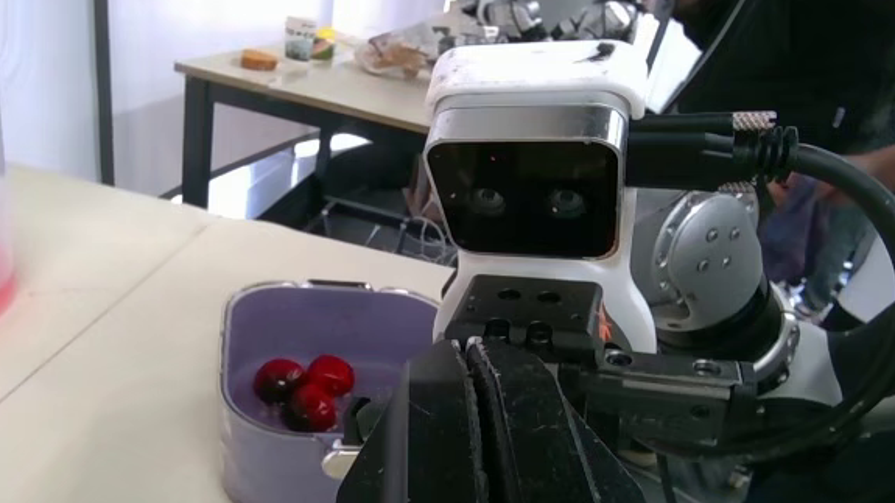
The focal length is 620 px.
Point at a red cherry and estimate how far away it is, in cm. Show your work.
Position in the image: (329, 371)
Edges: (312, 361), (352, 386)
Size in pixels = √((352 − 312)² + (386 − 361)²) = 47 px
Actual size ≈ 3.0 cm
Distance from the camera = focal length × actual size ÷ size in pixels = 620 × 3.0 ÷ 47 = 39.6 cm
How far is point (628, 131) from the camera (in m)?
0.124
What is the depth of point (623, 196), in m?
0.133
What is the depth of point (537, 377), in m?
0.076
